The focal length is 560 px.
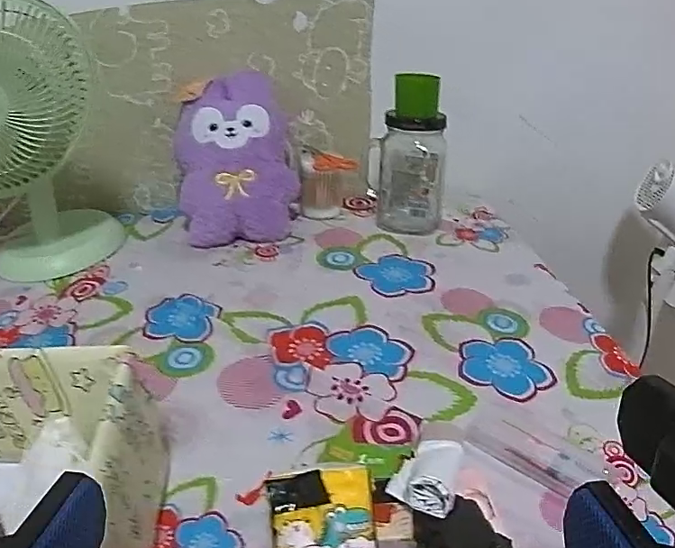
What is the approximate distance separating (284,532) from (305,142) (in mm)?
580

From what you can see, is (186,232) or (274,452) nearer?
(274,452)

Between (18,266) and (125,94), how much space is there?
26.3cm

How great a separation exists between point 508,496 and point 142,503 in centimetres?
21.6

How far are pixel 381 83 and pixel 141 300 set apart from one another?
0.426m

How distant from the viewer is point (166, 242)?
25.23 inches

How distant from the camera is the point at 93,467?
0.685 ft

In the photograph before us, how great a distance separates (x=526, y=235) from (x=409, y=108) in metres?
0.359

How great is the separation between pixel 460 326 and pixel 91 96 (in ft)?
1.357

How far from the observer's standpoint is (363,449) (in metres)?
0.319

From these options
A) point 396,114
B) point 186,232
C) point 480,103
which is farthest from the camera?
point 480,103

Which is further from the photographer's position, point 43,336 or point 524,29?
point 524,29

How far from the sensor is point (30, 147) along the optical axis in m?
0.473

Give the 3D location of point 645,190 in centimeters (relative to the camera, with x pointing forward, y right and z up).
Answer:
(73.8, 46.2, 13.3)

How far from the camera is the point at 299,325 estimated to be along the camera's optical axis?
0.484 metres

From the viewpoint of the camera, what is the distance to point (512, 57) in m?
0.723

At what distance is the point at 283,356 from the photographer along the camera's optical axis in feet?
1.456

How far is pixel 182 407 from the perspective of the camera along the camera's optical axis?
1.265ft

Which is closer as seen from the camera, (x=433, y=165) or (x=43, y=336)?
(x=43, y=336)

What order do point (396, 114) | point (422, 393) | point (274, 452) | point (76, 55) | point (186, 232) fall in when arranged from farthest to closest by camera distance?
point (186, 232) > point (396, 114) > point (76, 55) > point (422, 393) > point (274, 452)

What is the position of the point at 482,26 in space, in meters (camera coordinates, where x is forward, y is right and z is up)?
(0.697, 0.200, 0.345)

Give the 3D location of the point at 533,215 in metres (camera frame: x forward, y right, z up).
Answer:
(0.842, 0.312, 0.096)

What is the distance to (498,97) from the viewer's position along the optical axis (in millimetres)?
749
